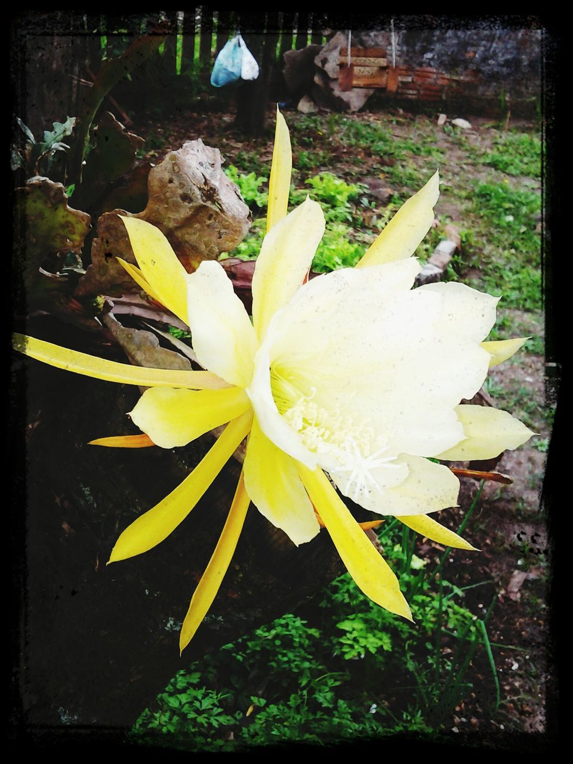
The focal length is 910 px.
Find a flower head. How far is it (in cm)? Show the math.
Pixel: (314, 387)
Edges: (27, 353), (524, 425)
Span in pixels = √((524 - 27)² + (425 - 353)²) = 502 px
Real span ≈ 19.0 cm
Depth = focal length × real span / span in pixels = 910 × 19.0 / 502 = 34.4 cm
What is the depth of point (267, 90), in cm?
41.1
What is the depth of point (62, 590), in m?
0.38
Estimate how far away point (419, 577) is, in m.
0.43
